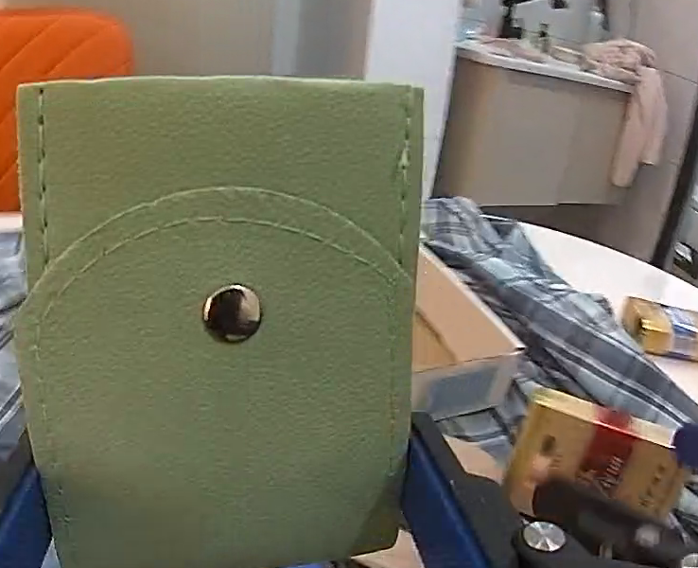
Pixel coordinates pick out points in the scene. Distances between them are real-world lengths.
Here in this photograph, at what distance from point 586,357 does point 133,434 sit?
0.320m

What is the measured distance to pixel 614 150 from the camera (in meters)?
1.751

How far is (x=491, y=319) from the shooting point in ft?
1.101

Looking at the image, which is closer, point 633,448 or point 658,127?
point 633,448

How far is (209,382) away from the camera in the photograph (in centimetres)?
9.4

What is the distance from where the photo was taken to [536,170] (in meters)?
1.648

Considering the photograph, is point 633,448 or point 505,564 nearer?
point 505,564

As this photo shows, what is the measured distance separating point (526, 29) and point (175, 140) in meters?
2.075

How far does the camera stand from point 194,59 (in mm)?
1030

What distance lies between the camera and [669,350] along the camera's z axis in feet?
1.357

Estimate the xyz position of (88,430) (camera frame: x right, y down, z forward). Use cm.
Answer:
(-4.3, 2.5, 8.9)

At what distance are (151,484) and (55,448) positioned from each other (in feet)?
0.060

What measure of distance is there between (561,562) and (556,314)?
0.316m

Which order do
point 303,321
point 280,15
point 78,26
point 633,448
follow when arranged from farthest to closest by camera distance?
point 280,15 → point 78,26 → point 633,448 → point 303,321

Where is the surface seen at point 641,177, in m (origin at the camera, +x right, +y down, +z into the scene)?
(1.109, -0.375, 1.950)

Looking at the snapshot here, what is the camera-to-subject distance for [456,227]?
536 mm

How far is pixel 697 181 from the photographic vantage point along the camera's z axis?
1.879 m

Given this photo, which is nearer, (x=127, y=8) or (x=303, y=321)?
(x=303, y=321)

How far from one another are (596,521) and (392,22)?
1.273 meters

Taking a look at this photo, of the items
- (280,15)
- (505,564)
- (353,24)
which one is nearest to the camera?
(505,564)

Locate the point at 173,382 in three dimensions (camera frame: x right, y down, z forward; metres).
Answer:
(-0.029, 0.017, 0.092)

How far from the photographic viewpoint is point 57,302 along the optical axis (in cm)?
8.4

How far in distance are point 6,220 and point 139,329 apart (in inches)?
17.72
